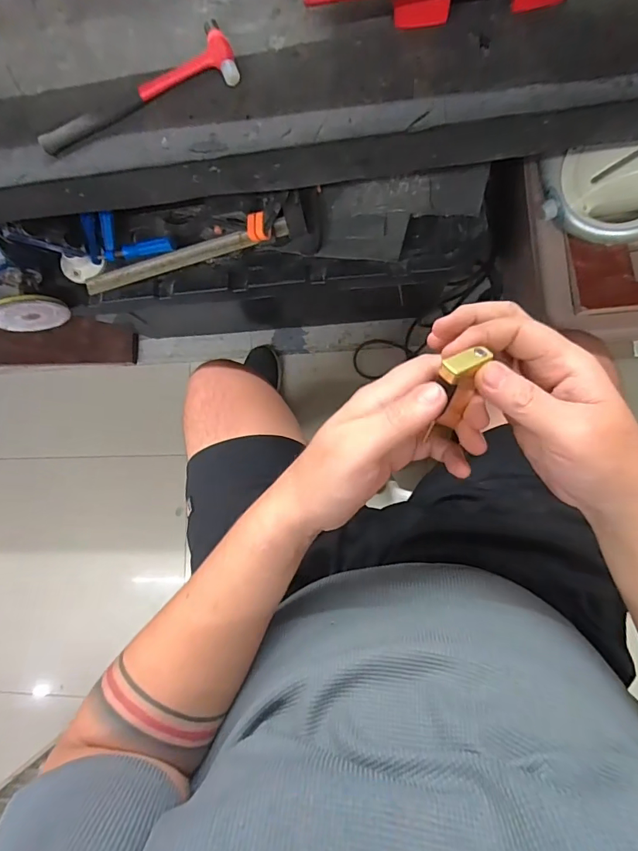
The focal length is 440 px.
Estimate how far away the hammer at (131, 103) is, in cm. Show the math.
Opposite edges: (47, 154), (226, 35)
Actual span across the view ≈ 18.1 cm
Apparent span = √((226 − 47)² + (154 − 35)²) = 215 px
Depth = focal length × actual span ÷ apparent span = 440 × 18.1 ÷ 215 = 37.0 cm
